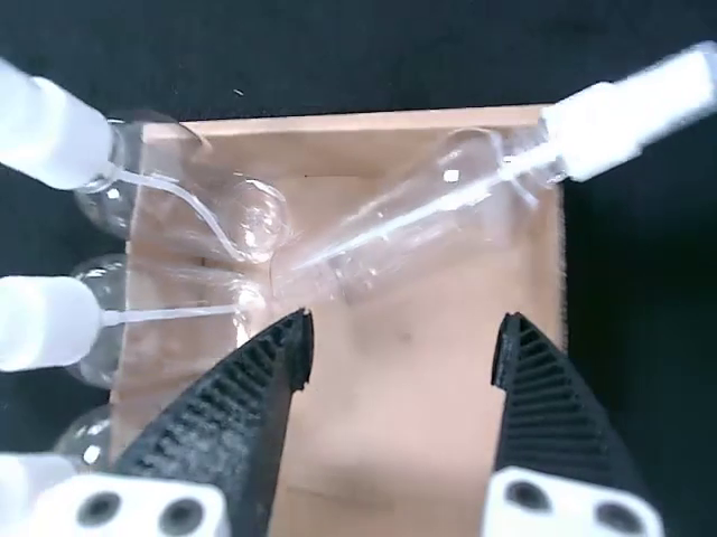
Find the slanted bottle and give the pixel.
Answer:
(426, 214)

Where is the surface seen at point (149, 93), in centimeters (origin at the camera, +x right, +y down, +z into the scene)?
(-10.2, -8.6, 25.7)

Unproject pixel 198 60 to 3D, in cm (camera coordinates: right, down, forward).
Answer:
(-7.5, -9.9, 25.1)

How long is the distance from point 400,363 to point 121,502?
0.150 metres

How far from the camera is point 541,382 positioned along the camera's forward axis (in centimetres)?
10.3

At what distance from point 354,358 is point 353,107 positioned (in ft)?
0.365

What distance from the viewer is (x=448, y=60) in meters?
0.219

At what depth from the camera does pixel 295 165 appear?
8.51 inches

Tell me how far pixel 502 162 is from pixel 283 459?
0.511 ft

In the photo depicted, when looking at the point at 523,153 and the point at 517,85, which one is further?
the point at 517,85

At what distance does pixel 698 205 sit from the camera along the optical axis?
0.191 metres

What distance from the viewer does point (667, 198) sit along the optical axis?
0.636 feet

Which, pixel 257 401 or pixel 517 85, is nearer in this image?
pixel 257 401

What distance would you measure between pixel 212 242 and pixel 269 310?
0.040 m

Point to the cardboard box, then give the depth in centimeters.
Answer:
(392, 382), 21.4 centimeters

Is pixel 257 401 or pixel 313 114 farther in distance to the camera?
pixel 313 114

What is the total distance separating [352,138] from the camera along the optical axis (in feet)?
0.584

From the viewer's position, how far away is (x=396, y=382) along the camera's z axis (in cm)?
21.4

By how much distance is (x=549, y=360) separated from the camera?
4.33 inches
